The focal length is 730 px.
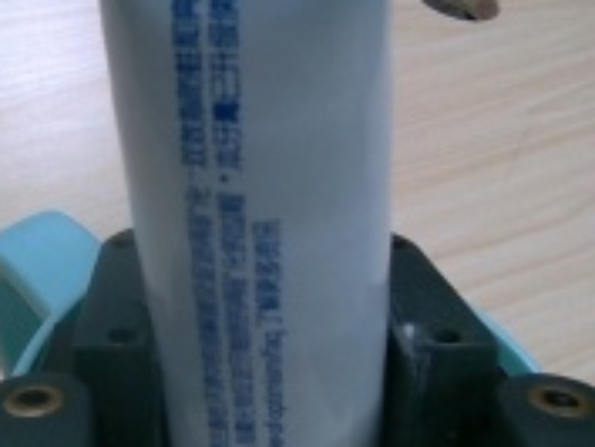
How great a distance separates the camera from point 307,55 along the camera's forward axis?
5.8 cm

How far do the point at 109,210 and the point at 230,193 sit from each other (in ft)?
0.655

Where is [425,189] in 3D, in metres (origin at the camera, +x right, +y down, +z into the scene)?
(0.049, -0.013, 0.302)

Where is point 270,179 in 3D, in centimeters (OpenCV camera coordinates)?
(-0.2, -0.4, 6.1)

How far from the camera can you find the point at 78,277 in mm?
110

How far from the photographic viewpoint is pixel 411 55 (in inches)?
14.48

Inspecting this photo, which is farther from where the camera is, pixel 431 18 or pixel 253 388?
pixel 431 18

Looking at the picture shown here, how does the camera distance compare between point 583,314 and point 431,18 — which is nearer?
point 583,314

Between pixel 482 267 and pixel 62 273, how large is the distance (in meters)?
0.199

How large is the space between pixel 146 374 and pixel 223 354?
1.0 cm

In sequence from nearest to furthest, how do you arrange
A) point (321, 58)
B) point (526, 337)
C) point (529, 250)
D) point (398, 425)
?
point (321, 58)
point (398, 425)
point (526, 337)
point (529, 250)

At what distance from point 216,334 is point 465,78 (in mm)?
317

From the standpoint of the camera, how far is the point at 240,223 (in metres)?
0.062

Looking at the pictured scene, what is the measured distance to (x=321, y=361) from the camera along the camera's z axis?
0.072 m

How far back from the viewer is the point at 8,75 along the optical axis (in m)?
0.285

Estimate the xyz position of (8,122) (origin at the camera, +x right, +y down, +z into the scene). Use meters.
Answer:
(-0.110, -0.039, 0.267)

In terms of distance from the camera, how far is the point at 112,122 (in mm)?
281

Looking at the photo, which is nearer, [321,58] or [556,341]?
[321,58]

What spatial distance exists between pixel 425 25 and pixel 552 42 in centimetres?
7.0

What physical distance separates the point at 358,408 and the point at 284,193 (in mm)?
27

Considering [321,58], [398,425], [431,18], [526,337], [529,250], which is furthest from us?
[431,18]

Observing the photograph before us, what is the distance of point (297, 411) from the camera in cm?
7.3

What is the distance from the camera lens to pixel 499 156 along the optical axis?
0.329 m
